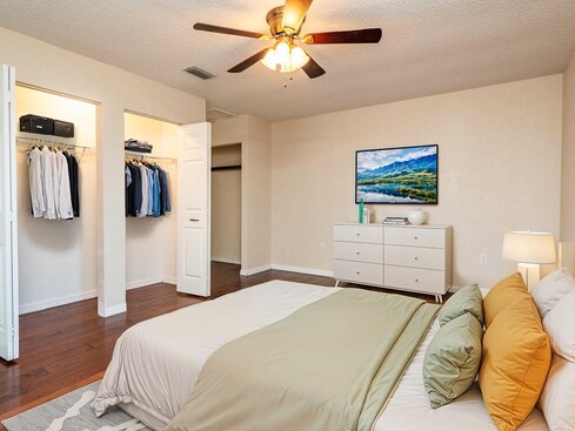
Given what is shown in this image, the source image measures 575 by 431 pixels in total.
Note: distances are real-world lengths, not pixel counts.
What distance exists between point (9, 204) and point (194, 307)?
4.98 ft

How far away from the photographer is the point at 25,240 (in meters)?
3.39

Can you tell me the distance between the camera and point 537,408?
1218mm

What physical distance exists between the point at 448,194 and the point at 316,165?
190 cm

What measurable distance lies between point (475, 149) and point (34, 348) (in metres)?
4.95

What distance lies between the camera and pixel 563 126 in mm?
3780

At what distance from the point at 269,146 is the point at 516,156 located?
3.41 m

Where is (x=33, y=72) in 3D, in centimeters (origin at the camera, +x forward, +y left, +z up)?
(274, 214, 120)

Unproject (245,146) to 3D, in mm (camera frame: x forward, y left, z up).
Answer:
(5365, 687, 1088)

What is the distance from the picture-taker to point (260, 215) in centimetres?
564

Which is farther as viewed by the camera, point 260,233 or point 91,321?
point 260,233

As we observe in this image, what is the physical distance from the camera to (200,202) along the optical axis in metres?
4.05

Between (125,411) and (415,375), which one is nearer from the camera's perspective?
(415,375)

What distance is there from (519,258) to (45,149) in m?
4.25

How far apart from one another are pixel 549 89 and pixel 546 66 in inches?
16.5

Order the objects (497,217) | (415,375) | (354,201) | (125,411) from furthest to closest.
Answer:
(354,201) > (497,217) > (125,411) > (415,375)

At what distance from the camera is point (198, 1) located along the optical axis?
2.29 metres

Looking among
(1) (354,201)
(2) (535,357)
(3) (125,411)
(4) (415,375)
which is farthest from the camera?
(1) (354,201)

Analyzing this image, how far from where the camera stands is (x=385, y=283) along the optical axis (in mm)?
4405

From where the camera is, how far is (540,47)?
3.16 m

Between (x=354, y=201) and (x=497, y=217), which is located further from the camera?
(x=354, y=201)

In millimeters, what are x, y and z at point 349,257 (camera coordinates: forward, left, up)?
(4656, -813, -570)

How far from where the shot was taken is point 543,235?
2489 mm
